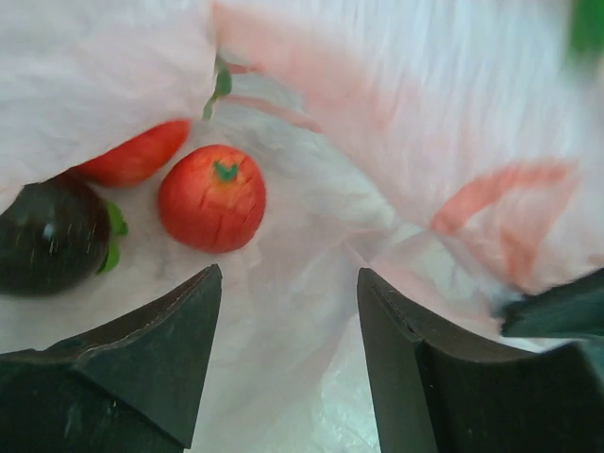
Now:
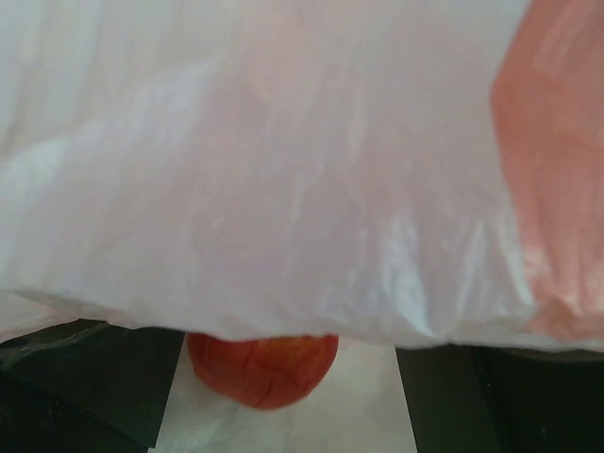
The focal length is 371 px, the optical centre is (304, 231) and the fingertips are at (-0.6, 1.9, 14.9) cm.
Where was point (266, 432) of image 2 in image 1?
[233, 268]
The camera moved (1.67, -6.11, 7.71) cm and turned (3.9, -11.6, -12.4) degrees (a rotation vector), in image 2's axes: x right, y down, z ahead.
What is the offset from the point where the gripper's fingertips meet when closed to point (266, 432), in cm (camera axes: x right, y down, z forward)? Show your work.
Match in image 1: (233, 268)
Lens distortion: small
With the camera's turn undone = (233, 268) rotated by (-3.9, 11.6, 12.4) degrees = (299, 285)
Disparity in y = 285 − 432 = -147 px
Pixels from centre = 285 − 231 = 54 px
Depth = (focal length × move down − pixels from centre × move ahead) / disparity = (371 × (-6.11) − 54 × 7.71) / (-147) = (-2266.81 − 416.34) / (-147) = -2683.15 / (-147) = 18.3 cm
Right of the camera ≈ -1.9 cm
Down from the camera ≈ 10.1 cm
Offset = (right, down, depth) − fingertips = (-1.9, 10.1, 18.3) − (-0.6, 1.9, 14.9) = (-1.3, 8.2, 3.4) cm
If I closed now, would that point be between the fingertips? no
